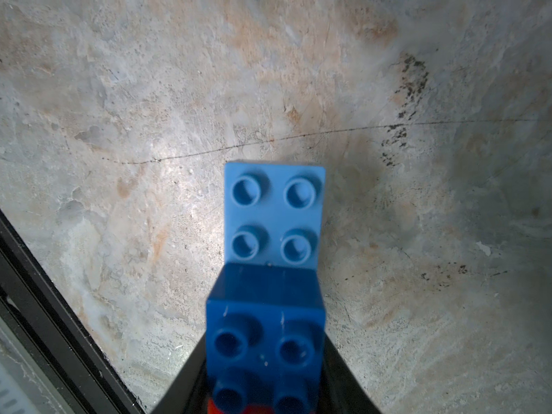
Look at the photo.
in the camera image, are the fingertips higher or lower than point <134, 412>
The fingertips are higher in the camera image.
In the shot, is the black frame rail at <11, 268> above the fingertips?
Yes.
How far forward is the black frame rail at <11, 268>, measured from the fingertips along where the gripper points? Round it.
Approx. 8 cm.
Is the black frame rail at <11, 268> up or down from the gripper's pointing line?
Go down.
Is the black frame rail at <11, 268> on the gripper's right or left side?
Left for the black frame rail at <11, 268>.
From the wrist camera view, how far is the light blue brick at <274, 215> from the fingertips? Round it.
About 5 cm.
